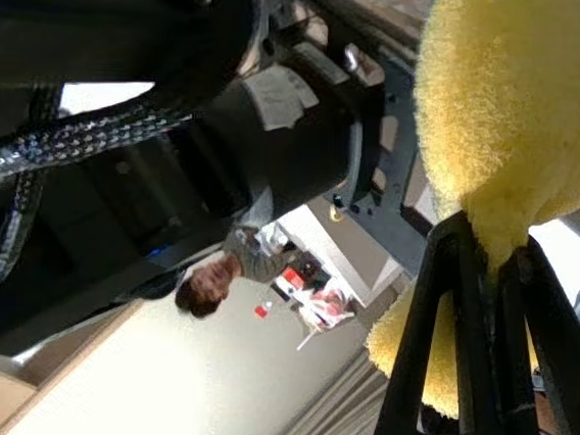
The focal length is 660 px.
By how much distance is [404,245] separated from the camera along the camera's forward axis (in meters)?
0.429

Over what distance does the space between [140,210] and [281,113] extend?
9.4cm

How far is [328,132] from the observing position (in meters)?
0.391

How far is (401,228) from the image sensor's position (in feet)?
1.399

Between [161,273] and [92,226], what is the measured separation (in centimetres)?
4.1

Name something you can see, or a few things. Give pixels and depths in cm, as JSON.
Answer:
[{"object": "yellow sponge", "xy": [562, 49], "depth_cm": 10.7}]

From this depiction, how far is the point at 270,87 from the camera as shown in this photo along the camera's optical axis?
1.266 feet

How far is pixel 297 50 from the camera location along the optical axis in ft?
1.325

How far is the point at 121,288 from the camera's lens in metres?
0.338

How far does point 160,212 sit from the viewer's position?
0.348 m

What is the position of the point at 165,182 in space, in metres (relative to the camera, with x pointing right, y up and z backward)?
(-0.061, 0.017, -0.354)

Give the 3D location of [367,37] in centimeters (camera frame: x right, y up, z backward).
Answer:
(4.5, 10.2, -38.0)

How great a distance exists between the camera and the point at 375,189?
438 millimetres

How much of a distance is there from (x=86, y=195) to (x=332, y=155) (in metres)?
0.137
